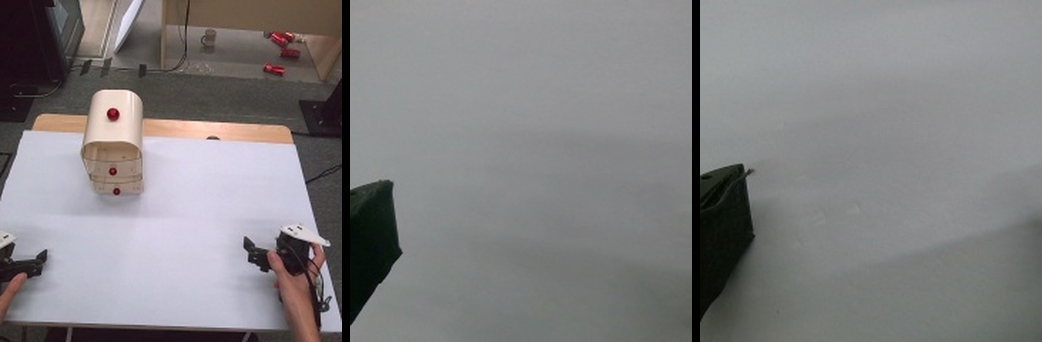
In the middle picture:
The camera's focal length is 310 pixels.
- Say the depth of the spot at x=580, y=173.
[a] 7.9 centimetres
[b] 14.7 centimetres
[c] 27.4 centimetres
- b
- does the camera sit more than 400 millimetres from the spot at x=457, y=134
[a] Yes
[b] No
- b
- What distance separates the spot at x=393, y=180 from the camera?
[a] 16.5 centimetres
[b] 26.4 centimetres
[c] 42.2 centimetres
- a
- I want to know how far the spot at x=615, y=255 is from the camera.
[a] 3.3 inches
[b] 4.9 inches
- b
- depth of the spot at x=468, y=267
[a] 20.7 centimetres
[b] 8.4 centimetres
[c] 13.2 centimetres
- c
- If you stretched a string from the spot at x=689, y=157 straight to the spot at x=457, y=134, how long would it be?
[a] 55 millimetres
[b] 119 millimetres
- b
